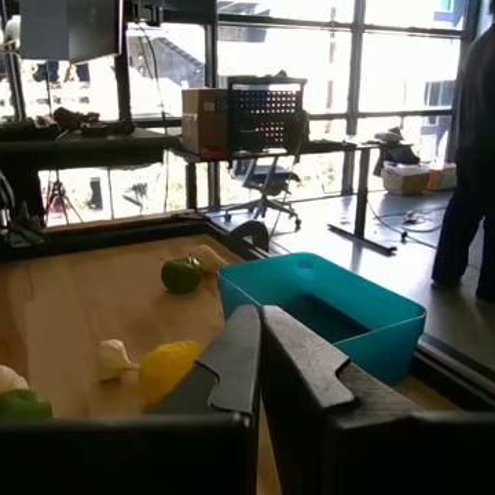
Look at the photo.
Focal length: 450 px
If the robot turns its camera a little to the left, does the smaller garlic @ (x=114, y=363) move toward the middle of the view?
yes
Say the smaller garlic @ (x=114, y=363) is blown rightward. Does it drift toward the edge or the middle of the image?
the middle
